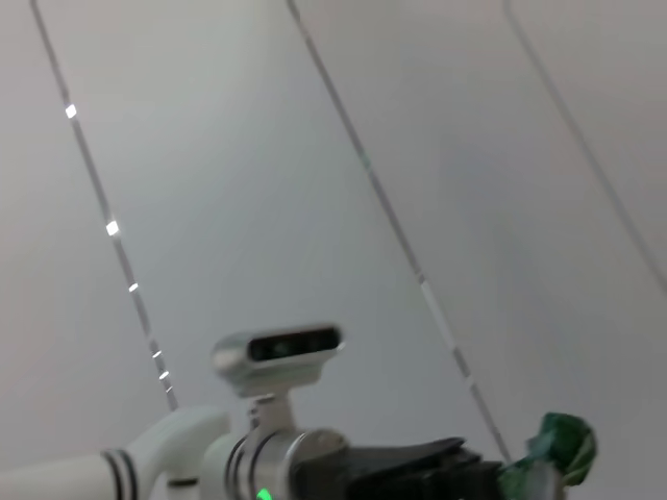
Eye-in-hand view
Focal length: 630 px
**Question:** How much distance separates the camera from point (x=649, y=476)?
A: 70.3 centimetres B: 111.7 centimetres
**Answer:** A

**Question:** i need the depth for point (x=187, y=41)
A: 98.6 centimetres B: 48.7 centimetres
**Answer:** A

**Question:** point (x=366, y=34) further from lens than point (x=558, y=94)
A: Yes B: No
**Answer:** A

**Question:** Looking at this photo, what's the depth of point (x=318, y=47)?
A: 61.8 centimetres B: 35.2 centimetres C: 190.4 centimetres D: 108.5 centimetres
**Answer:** D

